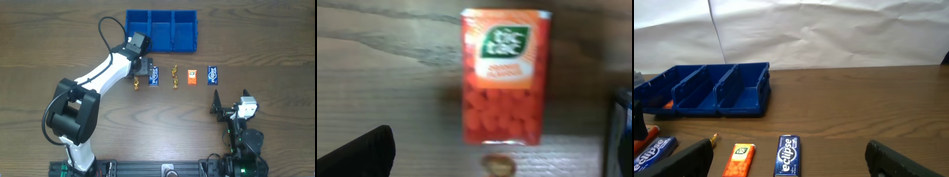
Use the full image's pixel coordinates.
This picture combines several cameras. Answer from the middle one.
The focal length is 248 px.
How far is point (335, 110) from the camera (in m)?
0.129
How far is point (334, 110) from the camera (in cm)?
12.9
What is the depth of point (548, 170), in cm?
13.2
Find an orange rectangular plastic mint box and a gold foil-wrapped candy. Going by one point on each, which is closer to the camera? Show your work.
Orange rectangular plastic mint box: pixel (505, 75), depth ≈ 11.0 cm
Gold foil-wrapped candy: pixel (500, 170), depth ≈ 13.2 cm
Depths: 11.0 < 13.2
Closer to the camera: orange rectangular plastic mint box
